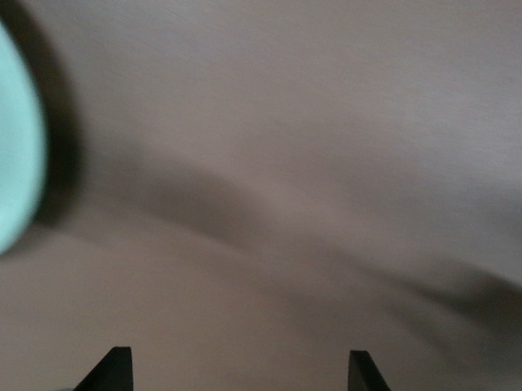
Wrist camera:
Input: how far to strafe and how far to raise or lower to aim at the pale mint-green plate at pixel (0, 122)
Report lengths in metres.
Output: 0.148 meters to the left; 0.122 meters up
Input: Quick check: fingertips to the pale mint-green plate, along the approach axis, how far (metres)?
Output: around 0.065 meters
